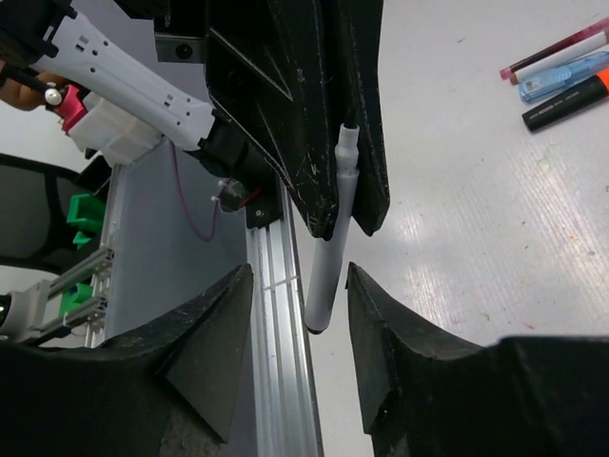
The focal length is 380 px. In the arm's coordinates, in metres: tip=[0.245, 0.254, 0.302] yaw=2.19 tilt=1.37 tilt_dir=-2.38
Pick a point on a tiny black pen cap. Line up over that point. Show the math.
Tiny black pen cap: at (591, 90)
Going straight down, the gripper lands at: (477, 353)
Gap right in the picture ≈ 0.157 m
Gap up in the picture ≈ 0.237 m
Picture right, in the arm's axes = (cos(yaw), sin(yaw)) = (cos(2.19), sin(2.19)) = (-0.580, 0.814)
Picture up, in the arm's axes = (-sin(yaw), cos(yaw)) = (-0.814, -0.580)
Move = gap right × picture right + gap up × picture up = 0.157 × (-0.580, 0.814) + 0.237 × (-0.814, -0.580) = (-0.284, -0.010) m
Target = tip + move = (0.245, 0.254) + (-0.284, -0.010) = (-0.039, 0.244) m
Length of the move = √((-0.284)² + (-0.010)²) = 0.284 m
Lined up before moving (within 0.02 m)? 0.284 ≥ 0.02, so no
